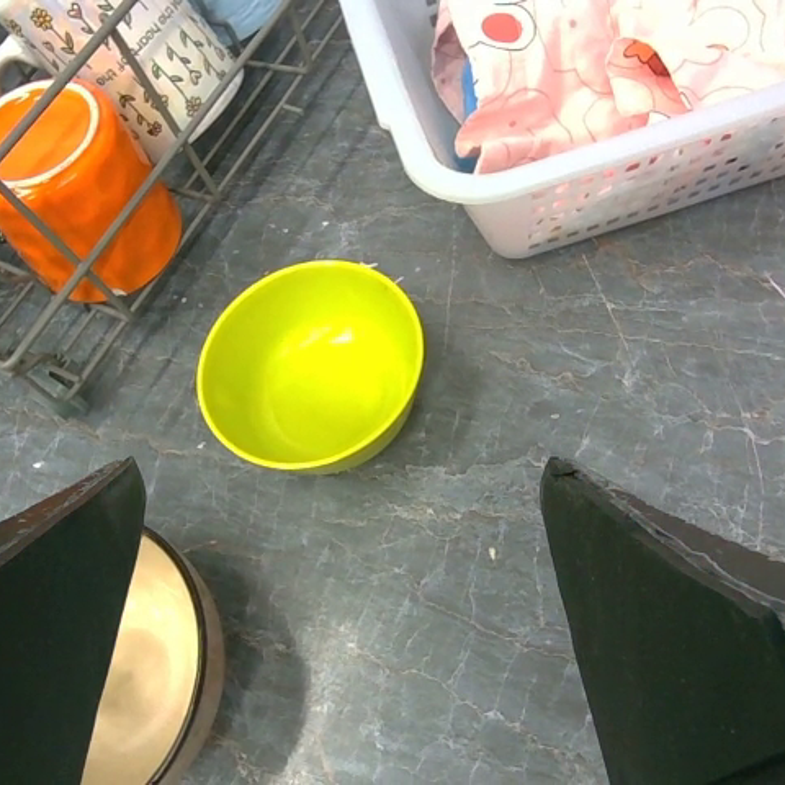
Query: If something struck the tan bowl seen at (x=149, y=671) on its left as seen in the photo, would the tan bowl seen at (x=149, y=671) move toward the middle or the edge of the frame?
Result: the middle
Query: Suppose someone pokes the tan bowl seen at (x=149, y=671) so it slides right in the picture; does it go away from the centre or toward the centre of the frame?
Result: toward the centre
